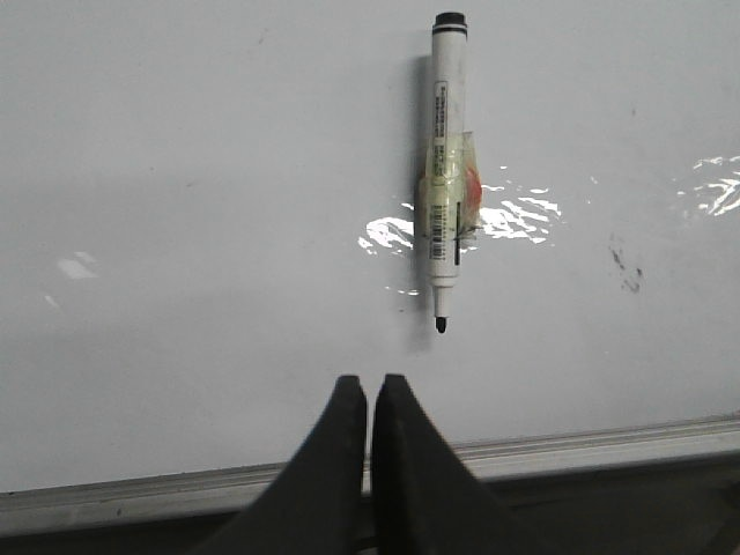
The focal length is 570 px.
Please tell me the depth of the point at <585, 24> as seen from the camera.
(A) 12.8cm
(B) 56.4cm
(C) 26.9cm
C
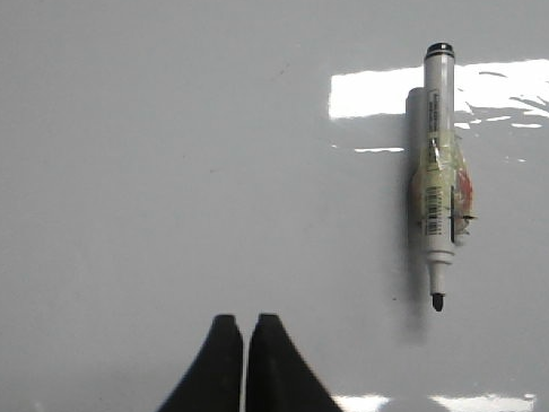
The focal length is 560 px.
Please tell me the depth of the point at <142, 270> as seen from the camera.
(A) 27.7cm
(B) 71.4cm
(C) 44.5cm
A
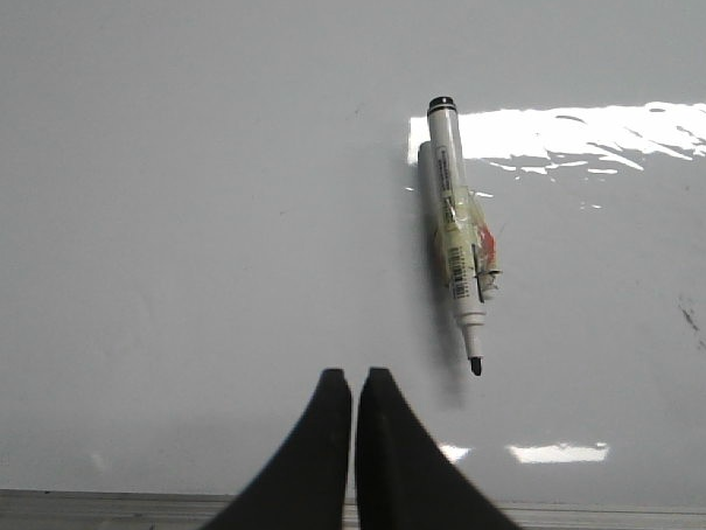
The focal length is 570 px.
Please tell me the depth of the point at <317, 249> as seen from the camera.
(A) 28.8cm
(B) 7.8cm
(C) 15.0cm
A
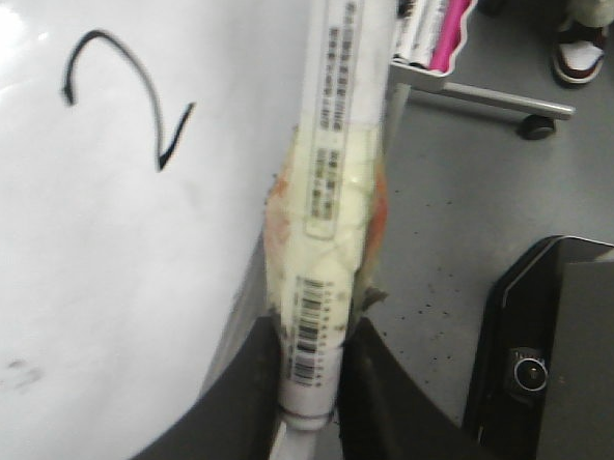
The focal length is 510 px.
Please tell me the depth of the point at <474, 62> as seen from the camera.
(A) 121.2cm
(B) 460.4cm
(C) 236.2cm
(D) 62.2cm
A
